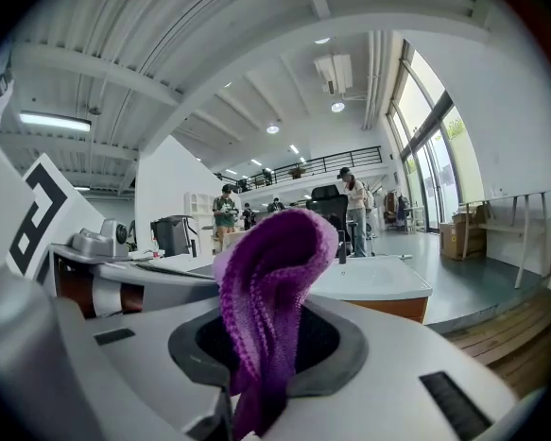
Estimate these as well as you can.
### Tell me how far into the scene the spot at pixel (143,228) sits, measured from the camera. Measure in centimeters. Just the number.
210.9

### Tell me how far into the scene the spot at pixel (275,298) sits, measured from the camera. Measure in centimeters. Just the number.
7.8

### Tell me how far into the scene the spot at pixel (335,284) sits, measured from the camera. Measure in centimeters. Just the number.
47.6

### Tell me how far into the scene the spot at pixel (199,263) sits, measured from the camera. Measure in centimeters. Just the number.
99.0

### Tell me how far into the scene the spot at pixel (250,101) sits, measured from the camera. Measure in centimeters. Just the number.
401.7

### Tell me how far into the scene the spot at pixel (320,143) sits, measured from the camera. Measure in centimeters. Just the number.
555.0

